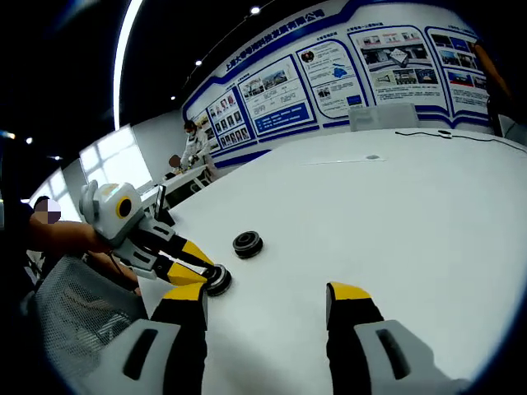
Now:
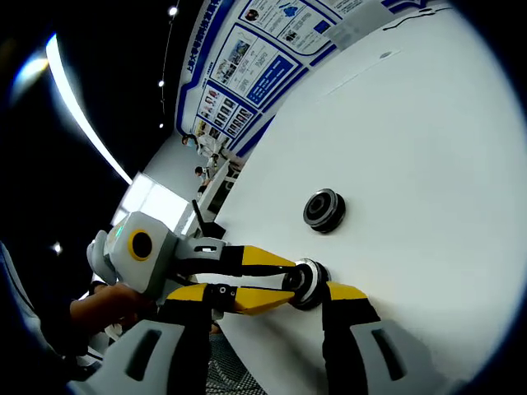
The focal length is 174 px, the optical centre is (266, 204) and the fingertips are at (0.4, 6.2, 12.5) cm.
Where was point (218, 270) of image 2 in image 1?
[164, 247]
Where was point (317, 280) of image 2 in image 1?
[222, 278]
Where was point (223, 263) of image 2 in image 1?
[169, 244]
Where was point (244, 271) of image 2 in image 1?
[180, 255]
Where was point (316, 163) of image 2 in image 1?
[263, 212]
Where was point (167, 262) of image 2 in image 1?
[132, 227]
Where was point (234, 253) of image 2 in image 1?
[179, 241]
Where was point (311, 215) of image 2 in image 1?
[238, 242]
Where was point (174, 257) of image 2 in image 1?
[138, 226]
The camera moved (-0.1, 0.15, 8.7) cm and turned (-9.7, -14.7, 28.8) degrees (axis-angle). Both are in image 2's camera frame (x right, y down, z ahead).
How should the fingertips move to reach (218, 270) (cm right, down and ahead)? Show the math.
In image 1: (164, 247)
Lens distortion: too large to triangulate
Depth ≈ 15.7 cm
Right of the camera ≈ -4.7 cm
Down from the camera ≈ 6.5 cm
Offset = (right, down, depth) − fingertips = (-4.7, 6.5, 15.7) − (0.4, 6.2, 12.5) = (-5.1, 0.3, 3.2) cm
Would closing now pinch that exact spot? no
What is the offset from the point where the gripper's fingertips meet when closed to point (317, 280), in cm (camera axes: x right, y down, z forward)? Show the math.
In image 1: (222, 278)
Lens distortion: too large to triangulate
Depth ≈ 11.8 cm
Right of the camera ≈ 3.8 cm
Down from the camera ≈ 5.7 cm
Offset = (right, down, depth) − fingertips = (3.8, 5.7, 11.8) − (0.4, 6.2, 12.5) = (3.4, -0.5, -0.7) cm
Would closing now pinch that exact spot? maybe
